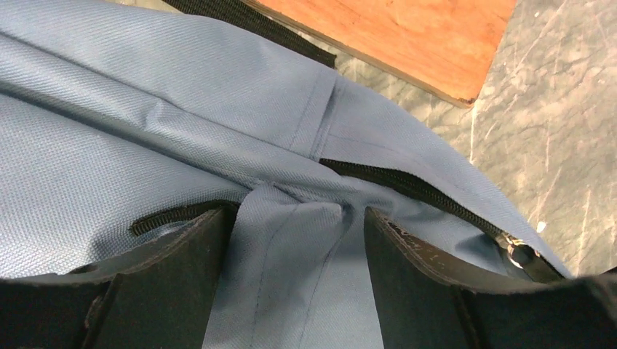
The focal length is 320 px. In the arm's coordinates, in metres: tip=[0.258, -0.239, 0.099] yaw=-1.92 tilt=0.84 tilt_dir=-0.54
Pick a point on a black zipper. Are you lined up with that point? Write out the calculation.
Black zipper: at (407, 185)
Spot straight below the gripper: (294, 213)
Offset right in the picture: about 0.054 m
Offset up in the picture: about 0.013 m
Picture right, in the arm's axes = (cos(yaw), sin(yaw)) = (cos(-1.92), sin(-1.92)) = (-0.342, -0.940)
Picture up, in the arm's axes = (-sin(yaw), cos(yaw)) = (0.940, -0.342)
Move = offset right * picture right + offset up * picture up = 0.054 * (-0.342, -0.940) + 0.013 * (0.940, -0.342) = (-0.006, -0.055) m
New position = tip + move = (0.258, -0.239) + (-0.006, -0.055) = (0.252, -0.294) m
Distance to move = sqrt((-0.006)^2 + (-0.055)^2) = 0.055 m
Lined up (within 0.02 m)? 0.055 >= 0.02, so no
